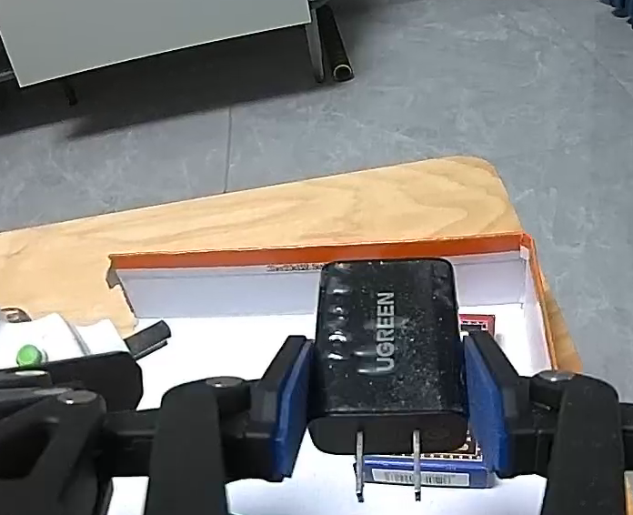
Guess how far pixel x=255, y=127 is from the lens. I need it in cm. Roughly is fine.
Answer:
From where the picture was taken, pixel x=255, y=127 is about 132cm away.
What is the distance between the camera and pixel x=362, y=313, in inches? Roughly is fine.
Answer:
The depth of pixel x=362, y=313 is 6in.
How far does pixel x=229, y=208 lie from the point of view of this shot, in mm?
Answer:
Measured from the camera, pixel x=229, y=208 is 474mm away.
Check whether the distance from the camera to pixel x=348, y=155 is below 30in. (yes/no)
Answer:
no
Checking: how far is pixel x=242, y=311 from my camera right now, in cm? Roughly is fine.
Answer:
The range from the camera to pixel x=242, y=311 is 38cm.
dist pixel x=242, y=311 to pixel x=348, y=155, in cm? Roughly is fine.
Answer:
From pixel x=242, y=311 to pixel x=348, y=155 it is 86cm.
